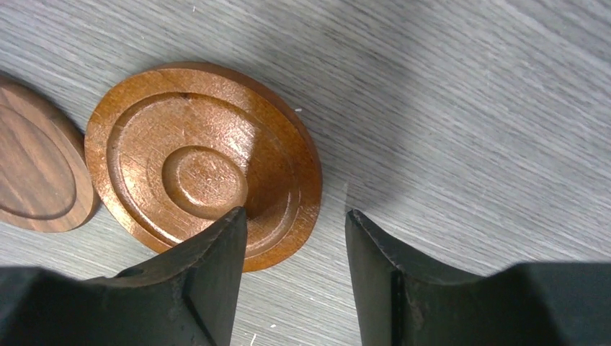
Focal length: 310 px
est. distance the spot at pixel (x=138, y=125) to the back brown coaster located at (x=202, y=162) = 3.0 cm
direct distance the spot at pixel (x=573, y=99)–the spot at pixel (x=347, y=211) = 9.8 cm
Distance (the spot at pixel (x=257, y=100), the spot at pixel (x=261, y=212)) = 5.5 cm
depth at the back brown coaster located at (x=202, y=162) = 14.4 cm
